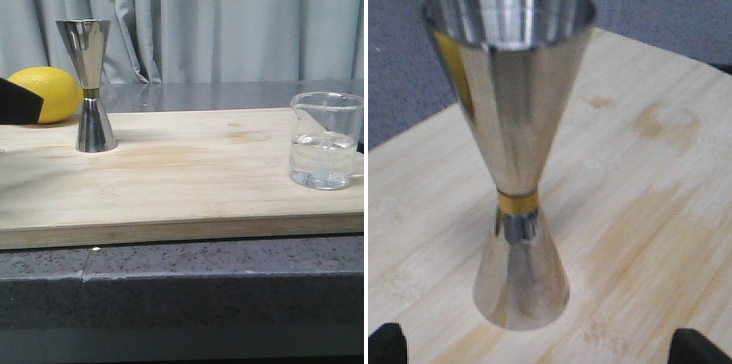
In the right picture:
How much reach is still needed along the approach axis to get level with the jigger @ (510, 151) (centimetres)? 5cm
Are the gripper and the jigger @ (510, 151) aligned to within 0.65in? no
